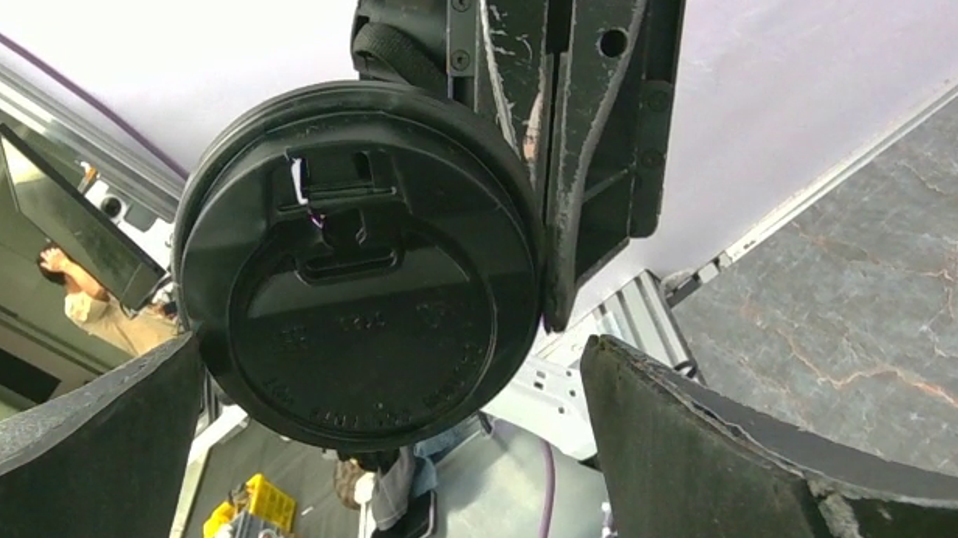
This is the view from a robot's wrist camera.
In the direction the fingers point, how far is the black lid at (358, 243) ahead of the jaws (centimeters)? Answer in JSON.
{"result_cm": 0.9}

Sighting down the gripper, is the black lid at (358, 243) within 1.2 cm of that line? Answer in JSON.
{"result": false}

